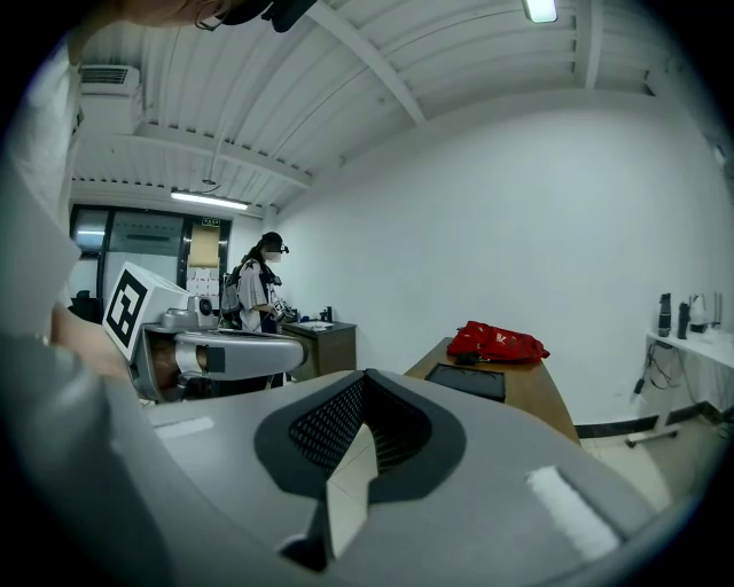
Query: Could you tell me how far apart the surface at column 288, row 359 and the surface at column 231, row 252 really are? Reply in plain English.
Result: The surface at column 231, row 252 lies at a distance from the surface at column 288, row 359 of about 394.3 centimetres.
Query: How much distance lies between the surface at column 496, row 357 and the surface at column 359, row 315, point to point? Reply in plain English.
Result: The real-world distance between the surface at column 496, row 357 and the surface at column 359, row 315 is approximately 126.0 centimetres.
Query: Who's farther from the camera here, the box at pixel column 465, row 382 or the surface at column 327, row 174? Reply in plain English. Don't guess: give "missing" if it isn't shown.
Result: Comparing how far the box at pixel column 465, row 382 and the surface at column 327, row 174 are from the camera, the farther is the surface at column 327, row 174.
